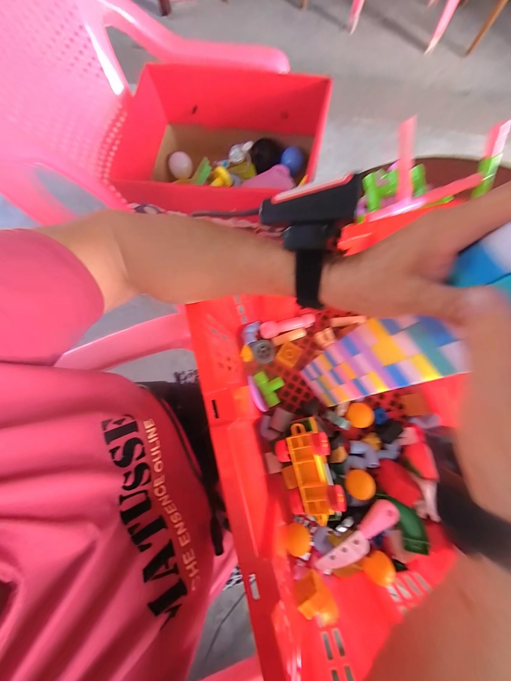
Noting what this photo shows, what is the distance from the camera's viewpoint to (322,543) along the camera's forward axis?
0.30 meters

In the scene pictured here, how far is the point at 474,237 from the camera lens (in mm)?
124

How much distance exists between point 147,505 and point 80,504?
0.06 meters

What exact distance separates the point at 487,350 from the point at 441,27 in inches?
74.11

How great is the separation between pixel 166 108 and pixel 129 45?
0.11 meters

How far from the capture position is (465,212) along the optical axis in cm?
12.4

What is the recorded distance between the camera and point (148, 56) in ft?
1.76

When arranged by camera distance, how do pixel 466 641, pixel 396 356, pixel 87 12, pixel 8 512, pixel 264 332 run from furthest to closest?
pixel 87 12
pixel 264 332
pixel 396 356
pixel 8 512
pixel 466 641

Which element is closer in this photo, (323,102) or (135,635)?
(135,635)

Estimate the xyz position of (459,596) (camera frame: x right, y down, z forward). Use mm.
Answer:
(102, 128, 105)

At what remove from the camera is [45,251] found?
185 millimetres

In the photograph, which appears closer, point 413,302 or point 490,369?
point 490,369

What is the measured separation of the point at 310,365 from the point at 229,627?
885mm

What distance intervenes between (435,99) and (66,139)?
1.68 metres

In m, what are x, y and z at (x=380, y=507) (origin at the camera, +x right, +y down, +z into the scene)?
(0.170, 0.228, 0.296)

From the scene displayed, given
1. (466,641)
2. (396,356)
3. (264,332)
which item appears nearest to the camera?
(466,641)

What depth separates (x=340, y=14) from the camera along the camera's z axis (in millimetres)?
1301

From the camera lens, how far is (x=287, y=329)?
0.40 meters

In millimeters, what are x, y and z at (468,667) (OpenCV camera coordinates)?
(101, 155, 97)

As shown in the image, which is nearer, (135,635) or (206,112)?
(135,635)

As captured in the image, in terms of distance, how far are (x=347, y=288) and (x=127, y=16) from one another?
72.6 cm

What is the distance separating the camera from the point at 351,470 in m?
0.33

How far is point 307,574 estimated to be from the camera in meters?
0.29
